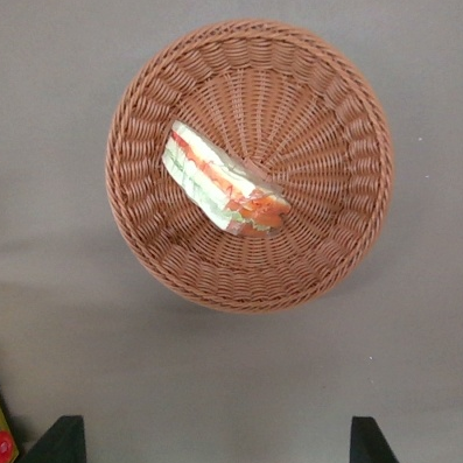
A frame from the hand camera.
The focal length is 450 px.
Prompt: Give me the in-plane correction for aiming the gripper at the basket at (258, 85). Use mm.
Response: right by 18 mm and up by 201 mm

